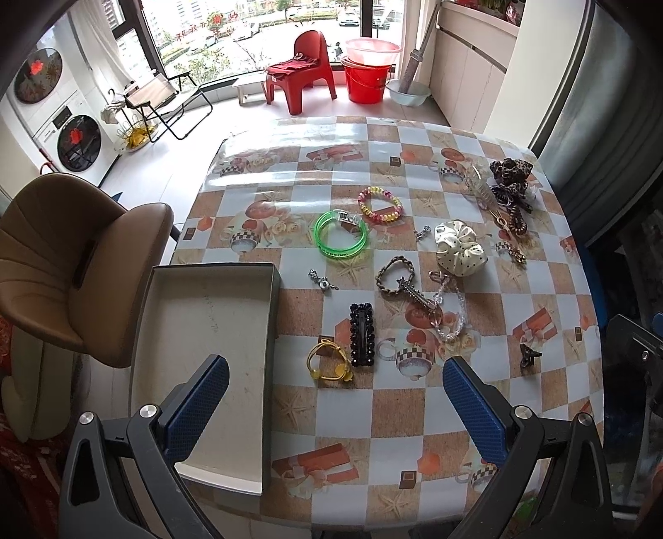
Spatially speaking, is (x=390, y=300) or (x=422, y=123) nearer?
(x=390, y=300)

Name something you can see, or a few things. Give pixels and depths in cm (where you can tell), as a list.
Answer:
- braided bracelet (393, 276)
- yellow hair tie (329, 360)
- green bangles (340, 233)
- table (413, 418): 27.0 cm
- black beaded clip (363, 334): 30.9 cm
- clear bead chain (448, 315)

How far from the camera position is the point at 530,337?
29.8cm

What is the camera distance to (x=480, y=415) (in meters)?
0.074

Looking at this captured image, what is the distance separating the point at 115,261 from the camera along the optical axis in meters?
0.524

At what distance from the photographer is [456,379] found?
95mm

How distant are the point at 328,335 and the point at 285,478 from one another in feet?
0.645

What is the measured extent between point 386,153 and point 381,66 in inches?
53.04

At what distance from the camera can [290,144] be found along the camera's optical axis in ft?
1.511

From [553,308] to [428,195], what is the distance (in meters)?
0.298

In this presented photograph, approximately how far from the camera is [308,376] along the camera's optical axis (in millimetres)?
297

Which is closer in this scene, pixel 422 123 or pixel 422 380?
pixel 422 380

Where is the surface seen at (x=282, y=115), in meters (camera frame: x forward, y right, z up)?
(1.439, -0.350, 1.132)

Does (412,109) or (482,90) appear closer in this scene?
(482,90)

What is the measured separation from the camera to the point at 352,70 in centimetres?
121.3

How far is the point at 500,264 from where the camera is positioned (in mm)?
347

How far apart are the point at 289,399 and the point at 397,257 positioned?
0.236 m

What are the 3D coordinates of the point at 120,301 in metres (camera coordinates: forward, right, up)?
(0.476, -0.538, -0.046)
